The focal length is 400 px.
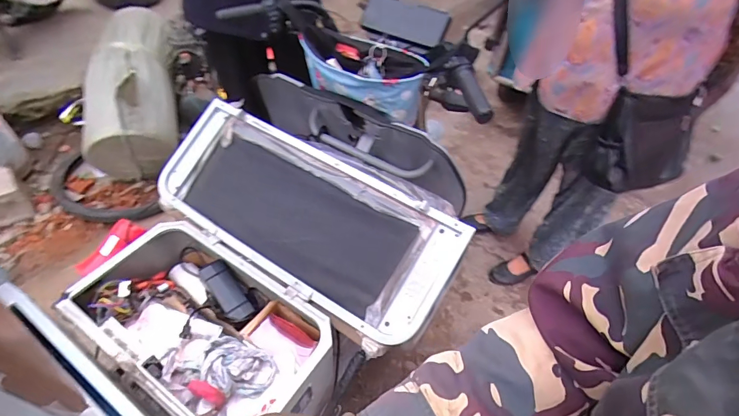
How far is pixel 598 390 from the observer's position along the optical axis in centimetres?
30.0

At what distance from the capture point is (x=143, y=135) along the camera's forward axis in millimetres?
1514

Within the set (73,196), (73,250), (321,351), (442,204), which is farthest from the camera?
(73,196)

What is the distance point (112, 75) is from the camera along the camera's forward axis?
5.151 feet

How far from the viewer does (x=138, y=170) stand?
1.665m

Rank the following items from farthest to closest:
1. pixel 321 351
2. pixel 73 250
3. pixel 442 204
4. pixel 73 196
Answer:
pixel 73 196 → pixel 73 250 → pixel 442 204 → pixel 321 351

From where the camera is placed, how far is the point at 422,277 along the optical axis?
825mm

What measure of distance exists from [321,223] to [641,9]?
77.0 cm

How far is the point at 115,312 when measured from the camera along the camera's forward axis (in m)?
0.852

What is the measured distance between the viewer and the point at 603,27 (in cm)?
82.4

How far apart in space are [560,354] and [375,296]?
55.0 centimetres

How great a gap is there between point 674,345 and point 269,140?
35.42 inches

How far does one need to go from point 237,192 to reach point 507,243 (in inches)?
44.69

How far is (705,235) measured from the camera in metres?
0.256

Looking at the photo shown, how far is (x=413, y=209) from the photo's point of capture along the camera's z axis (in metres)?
0.865

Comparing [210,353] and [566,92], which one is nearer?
[210,353]

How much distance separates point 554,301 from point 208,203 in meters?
0.842

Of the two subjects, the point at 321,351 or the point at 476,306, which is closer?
the point at 321,351

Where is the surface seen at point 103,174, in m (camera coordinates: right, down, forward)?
(-1.125, -0.143, 1.693)

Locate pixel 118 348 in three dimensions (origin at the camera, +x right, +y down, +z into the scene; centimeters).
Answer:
(-47.6, 26.6, 76.0)

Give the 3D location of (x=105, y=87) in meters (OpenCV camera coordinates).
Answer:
(-1.029, -0.468, 1.560)

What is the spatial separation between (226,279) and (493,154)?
1.539m
